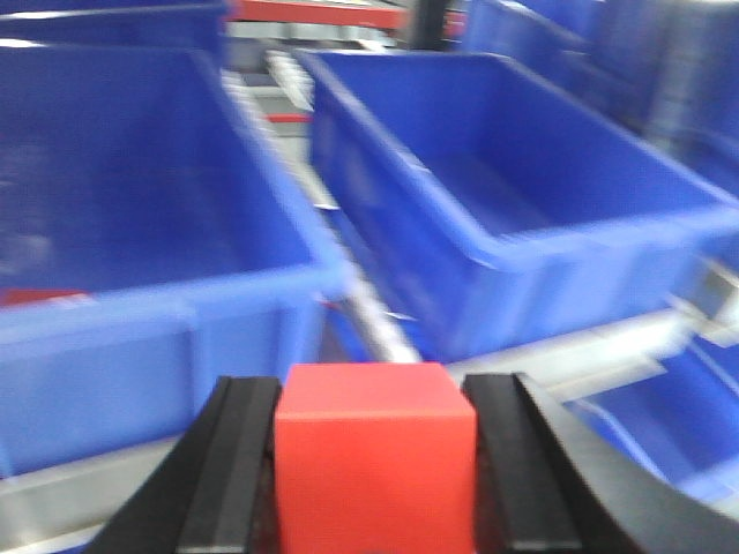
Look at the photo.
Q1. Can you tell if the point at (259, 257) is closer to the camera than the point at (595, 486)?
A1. No

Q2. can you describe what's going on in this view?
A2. a black gripper is holding a red block at the bottom of the view. beyond it are open blue plastic bins sitting on a rack with pale rails, and the bin on the left has something red in it.

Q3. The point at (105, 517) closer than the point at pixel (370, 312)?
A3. Yes

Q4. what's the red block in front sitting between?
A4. the two black gripper fingers

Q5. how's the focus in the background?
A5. pretty blurry

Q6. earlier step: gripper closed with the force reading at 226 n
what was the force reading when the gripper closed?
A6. the force reading was 226 n.

